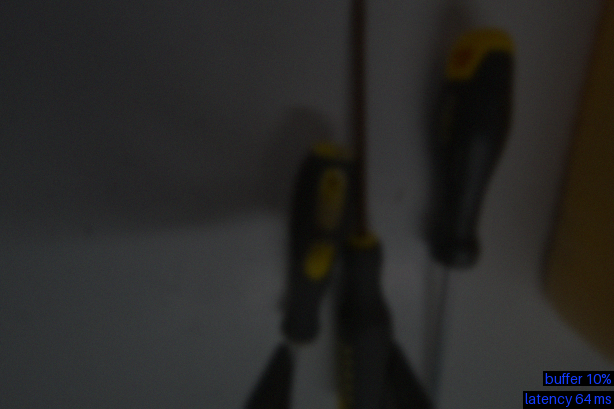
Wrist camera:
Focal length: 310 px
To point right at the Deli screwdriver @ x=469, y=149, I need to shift 0.05 metres right and 0.04 metres up.
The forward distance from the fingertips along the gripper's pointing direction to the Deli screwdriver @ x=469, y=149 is 0.05 metres.
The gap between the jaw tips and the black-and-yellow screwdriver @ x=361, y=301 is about 0.04 metres.
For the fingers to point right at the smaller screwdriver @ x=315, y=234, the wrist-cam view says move up.
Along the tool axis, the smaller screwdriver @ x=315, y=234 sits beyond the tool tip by 0.03 metres.
